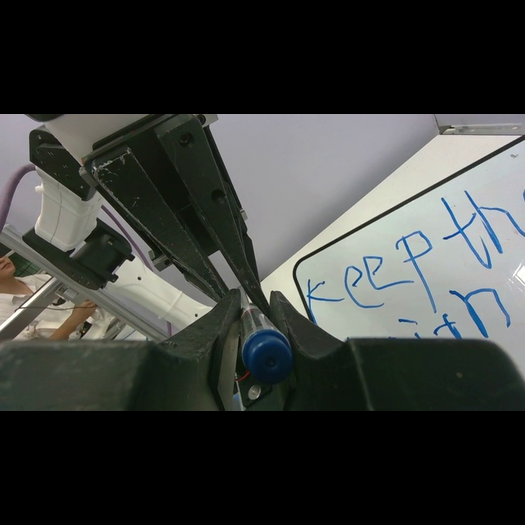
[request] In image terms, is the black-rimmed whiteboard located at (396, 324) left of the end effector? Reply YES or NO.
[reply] NO
